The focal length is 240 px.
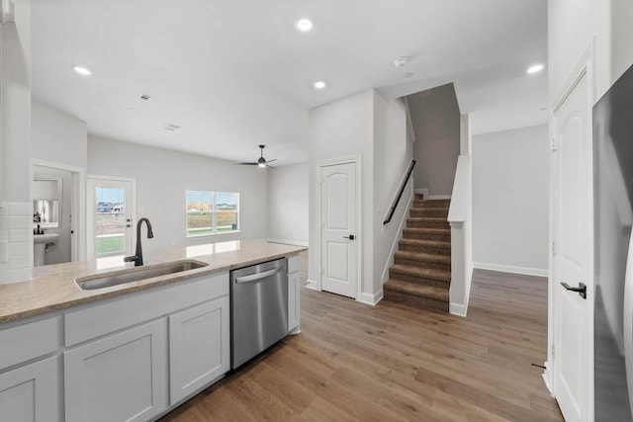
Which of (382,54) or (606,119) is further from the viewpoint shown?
(382,54)

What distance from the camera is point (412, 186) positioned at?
5406 mm

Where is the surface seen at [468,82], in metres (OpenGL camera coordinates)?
(2.04, 1.73, -3.20)

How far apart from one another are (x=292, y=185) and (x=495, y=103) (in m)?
6.26

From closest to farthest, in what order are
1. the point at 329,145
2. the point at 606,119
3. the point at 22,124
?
1. the point at 606,119
2. the point at 22,124
3. the point at 329,145

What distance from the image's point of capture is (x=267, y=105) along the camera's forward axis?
3.85 m

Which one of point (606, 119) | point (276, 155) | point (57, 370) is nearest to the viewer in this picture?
point (606, 119)

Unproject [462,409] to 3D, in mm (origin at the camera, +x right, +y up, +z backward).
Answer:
(977, -1332, -1595)

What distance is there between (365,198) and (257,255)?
73.5 inches

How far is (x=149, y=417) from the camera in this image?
4.66 feet

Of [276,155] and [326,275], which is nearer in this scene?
[326,275]

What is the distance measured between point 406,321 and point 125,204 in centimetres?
661

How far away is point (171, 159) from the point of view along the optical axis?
658cm

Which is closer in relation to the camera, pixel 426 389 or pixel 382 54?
pixel 426 389

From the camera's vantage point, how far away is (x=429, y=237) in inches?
163

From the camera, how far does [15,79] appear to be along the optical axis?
1365 millimetres

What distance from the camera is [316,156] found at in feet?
12.8

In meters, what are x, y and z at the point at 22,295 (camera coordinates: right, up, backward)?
(-1.46, -0.42, -1.18)

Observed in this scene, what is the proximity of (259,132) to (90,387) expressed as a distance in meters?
4.78

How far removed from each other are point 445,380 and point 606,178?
174 centimetres

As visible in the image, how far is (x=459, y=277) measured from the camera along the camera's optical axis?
2969 mm

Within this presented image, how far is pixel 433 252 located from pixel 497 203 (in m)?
2.36

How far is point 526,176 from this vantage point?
4734 millimetres
